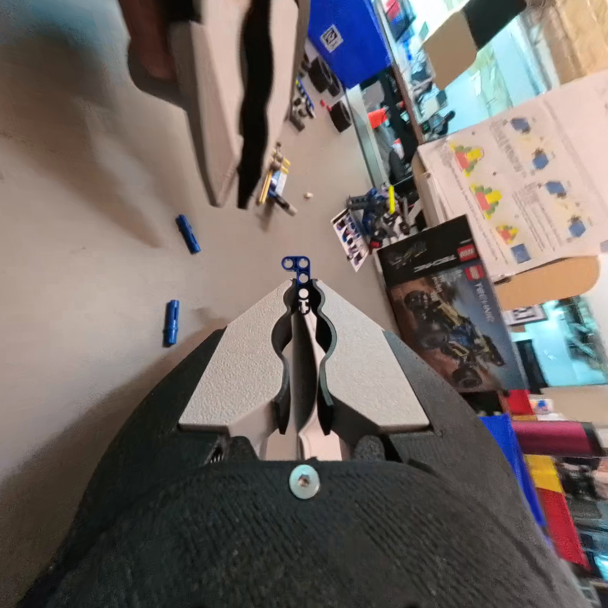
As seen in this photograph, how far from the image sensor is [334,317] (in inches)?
3.98

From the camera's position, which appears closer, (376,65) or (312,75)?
(312,75)

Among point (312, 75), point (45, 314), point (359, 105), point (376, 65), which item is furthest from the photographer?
point (359, 105)

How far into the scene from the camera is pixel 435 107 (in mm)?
4897

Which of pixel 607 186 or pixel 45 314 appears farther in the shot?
pixel 607 186

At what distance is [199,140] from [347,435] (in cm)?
13.0

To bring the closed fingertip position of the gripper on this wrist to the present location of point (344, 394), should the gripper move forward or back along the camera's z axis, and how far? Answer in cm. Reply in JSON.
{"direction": "back", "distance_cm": 8.2}

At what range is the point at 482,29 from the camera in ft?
4.628

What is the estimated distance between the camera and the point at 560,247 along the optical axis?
43.3cm

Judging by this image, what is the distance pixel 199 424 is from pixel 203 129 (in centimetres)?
11.5

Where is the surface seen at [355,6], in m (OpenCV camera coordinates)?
(0.087, -0.502, 0.430)

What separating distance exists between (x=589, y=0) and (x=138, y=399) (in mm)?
7831

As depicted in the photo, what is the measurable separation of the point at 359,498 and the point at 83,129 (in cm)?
19.2

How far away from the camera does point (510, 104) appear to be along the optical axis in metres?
4.865

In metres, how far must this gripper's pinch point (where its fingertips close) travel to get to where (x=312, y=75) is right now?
0.444

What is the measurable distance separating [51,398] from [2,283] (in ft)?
0.150

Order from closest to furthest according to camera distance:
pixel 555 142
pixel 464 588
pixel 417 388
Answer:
pixel 464 588 → pixel 417 388 → pixel 555 142

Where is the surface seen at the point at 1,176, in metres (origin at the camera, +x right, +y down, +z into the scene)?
(-0.120, -0.051, 0.101)

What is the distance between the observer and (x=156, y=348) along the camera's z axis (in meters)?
0.129

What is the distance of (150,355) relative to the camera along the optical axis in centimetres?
12.6

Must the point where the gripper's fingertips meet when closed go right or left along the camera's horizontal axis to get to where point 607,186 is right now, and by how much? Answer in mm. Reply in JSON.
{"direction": "right", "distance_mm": 515}

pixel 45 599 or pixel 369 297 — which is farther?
pixel 369 297

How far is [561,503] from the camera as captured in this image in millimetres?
1412

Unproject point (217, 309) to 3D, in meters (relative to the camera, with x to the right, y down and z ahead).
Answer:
(-0.056, 0.004, 0.163)

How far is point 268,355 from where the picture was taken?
83 mm

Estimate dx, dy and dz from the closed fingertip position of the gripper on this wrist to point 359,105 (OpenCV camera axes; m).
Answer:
(0.144, -0.502, 0.510)

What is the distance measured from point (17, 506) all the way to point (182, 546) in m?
0.089
